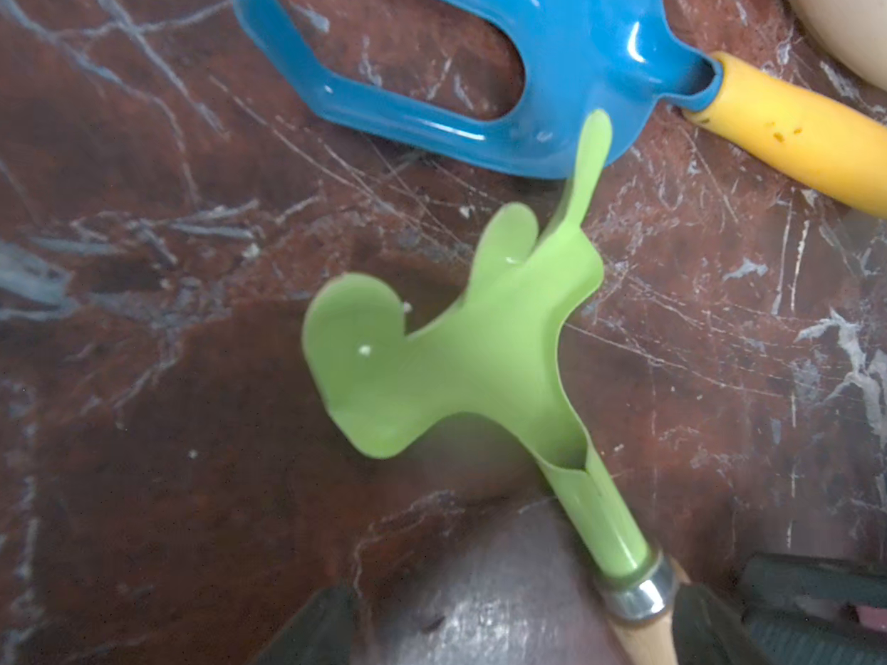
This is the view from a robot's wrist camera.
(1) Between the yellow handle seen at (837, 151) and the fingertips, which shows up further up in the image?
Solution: The yellow handle seen at (837, 151) is further up in the image.
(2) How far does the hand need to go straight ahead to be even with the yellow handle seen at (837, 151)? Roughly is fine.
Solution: Around 4 in forward.
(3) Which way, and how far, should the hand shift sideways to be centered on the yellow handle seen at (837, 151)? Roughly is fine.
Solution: Looks like 4 in to the right.
